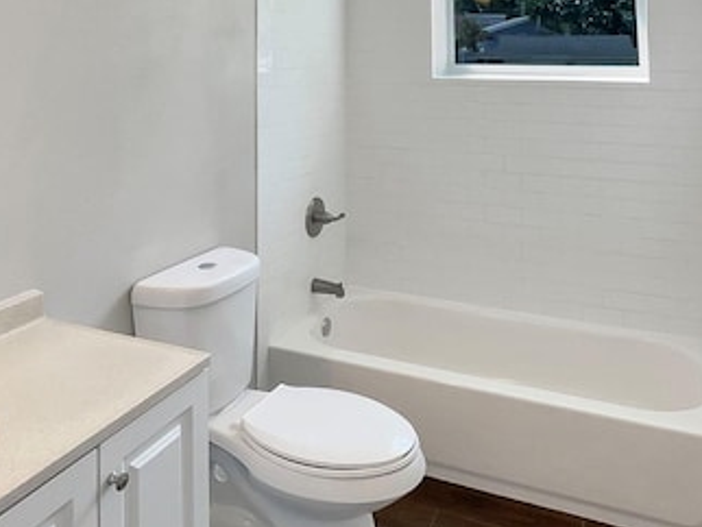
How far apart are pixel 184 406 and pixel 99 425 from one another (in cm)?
25

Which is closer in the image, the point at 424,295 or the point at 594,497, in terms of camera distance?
the point at 594,497

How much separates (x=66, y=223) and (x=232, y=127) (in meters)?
0.82

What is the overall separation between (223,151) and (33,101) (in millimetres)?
825

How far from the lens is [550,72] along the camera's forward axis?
3.28 metres

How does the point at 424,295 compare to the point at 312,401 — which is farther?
the point at 424,295

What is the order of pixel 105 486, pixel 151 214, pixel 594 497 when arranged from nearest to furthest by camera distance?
1. pixel 105 486
2. pixel 151 214
3. pixel 594 497

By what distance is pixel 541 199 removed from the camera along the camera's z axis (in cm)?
324

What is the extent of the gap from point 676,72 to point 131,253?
6.91ft

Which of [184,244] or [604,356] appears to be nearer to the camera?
[184,244]

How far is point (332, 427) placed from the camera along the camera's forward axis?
2.03m

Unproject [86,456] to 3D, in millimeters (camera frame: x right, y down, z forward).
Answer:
(-408, 297, 1197)

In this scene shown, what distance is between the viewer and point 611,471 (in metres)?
2.44

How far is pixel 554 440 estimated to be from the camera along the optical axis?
8.26ft

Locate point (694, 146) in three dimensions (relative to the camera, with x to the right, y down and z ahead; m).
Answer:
(1.27, -0.43, 2.96)

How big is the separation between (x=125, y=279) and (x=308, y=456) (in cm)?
65

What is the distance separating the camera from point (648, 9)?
9.68 ft

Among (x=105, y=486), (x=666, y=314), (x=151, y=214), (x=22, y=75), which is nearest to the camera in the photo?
(x=105, y=486)

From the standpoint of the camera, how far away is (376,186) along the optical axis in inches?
138

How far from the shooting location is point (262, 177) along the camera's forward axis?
273 cm

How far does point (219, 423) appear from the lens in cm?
207

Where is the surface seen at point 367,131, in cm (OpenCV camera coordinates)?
(7, -58, 347)

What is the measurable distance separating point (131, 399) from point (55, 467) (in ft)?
0.72
